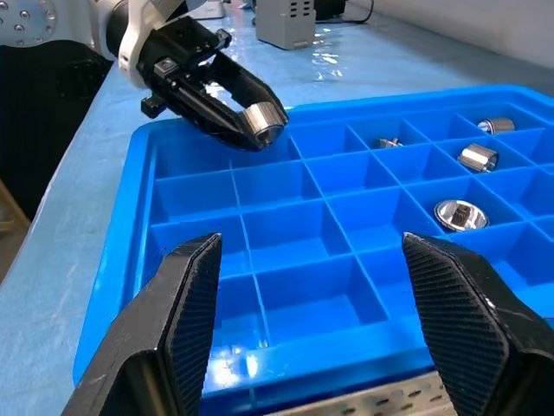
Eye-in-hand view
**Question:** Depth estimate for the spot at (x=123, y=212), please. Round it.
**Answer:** 0.19 metres

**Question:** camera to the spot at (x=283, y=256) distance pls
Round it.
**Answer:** 0.22 metres

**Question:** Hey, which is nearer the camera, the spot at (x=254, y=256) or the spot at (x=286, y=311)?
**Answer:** the spot at (x=286, y=311)

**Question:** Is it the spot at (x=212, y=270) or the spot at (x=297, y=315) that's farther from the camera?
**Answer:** the spot at (x=297, y=315)

